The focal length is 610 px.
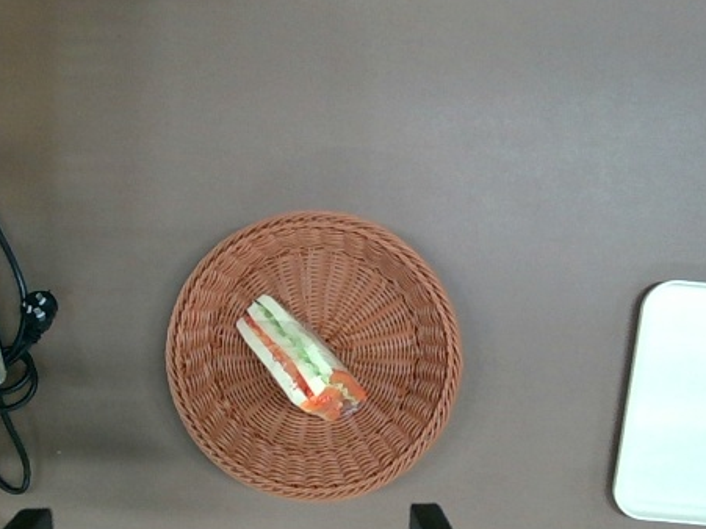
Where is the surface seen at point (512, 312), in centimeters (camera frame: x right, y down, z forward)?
(17.0, 5.2, 66.0)

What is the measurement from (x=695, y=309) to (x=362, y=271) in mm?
357

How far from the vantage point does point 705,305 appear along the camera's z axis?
26.11 inches

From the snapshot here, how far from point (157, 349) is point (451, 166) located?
371 millimetres

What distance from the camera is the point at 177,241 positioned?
642 millimetres

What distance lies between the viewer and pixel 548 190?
2.147ft

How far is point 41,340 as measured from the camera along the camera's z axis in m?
0.642

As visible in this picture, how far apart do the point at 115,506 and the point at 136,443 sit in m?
0.079

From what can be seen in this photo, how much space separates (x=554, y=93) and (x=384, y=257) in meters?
0.246

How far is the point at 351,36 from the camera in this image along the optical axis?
2.091ft

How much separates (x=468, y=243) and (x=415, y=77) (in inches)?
7.09

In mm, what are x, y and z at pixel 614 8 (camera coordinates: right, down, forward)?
(263, -258, 646)

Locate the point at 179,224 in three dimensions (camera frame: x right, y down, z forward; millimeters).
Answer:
(-186, -42, 641)

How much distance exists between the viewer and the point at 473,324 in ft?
2.163

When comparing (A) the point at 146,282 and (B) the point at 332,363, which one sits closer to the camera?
(B) the point at 332,363

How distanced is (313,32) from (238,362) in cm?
35.2

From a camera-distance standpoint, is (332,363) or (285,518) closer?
(332,363)

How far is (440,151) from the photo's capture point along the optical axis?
2.124ft

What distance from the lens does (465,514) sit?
0.671m

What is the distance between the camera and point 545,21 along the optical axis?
0.644m

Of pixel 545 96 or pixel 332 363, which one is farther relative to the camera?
pixel 545 96
